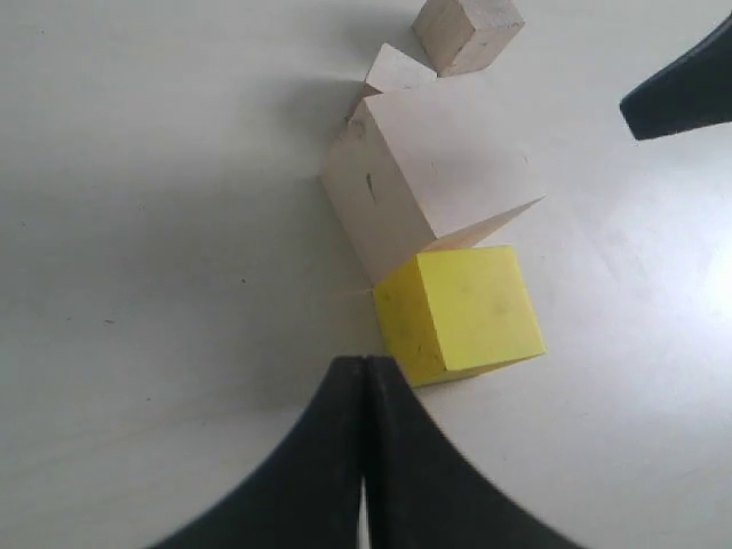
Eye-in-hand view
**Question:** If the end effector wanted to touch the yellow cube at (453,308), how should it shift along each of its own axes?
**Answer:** 1.7 inches to the right, 2.0 inches down, 5.8 inches forward

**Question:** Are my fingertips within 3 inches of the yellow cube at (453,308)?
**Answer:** no

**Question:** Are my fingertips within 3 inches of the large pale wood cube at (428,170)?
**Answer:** no

